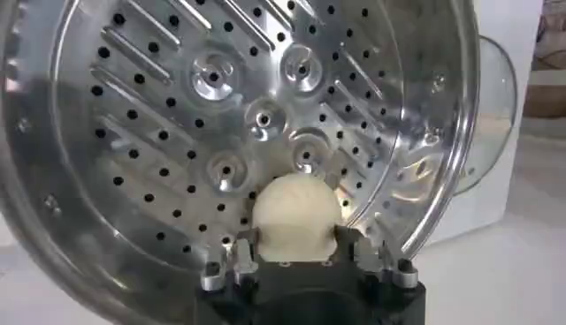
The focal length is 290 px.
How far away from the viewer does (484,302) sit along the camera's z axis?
0.434 meters

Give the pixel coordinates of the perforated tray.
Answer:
[213, 133]

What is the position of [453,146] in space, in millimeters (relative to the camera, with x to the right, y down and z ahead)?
(138, -17, 235)

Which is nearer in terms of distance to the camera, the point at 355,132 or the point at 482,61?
the point at 355,132

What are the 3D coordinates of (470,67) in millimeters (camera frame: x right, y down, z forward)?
(138, -74, 213)

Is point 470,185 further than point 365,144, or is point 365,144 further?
point 470,185

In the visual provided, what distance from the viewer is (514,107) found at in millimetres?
559

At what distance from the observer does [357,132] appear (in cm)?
24.6

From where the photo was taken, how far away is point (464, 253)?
543mm

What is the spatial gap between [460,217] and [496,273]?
5.13 inches

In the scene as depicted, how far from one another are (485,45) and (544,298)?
0.426 m

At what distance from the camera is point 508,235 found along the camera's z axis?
0.582m

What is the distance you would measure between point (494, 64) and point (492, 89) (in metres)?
0.047

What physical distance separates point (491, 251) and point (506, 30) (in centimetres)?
41.0

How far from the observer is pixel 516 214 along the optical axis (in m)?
0.651

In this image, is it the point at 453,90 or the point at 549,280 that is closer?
the point at 453,90

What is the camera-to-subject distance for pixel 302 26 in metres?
0.211

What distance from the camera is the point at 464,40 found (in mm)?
205
